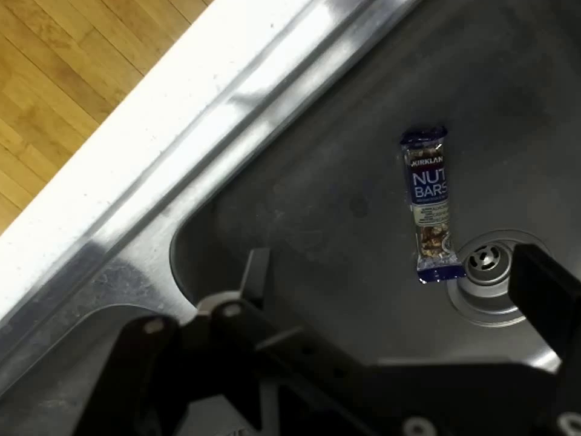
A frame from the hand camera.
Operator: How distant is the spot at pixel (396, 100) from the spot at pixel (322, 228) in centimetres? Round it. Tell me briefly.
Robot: Roughly 14 centimetres.
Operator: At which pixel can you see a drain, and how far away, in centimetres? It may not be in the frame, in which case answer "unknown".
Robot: (489, 273), 47 centimetres
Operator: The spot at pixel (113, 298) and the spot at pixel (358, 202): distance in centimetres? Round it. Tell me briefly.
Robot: My estimate is 24 centimetres.
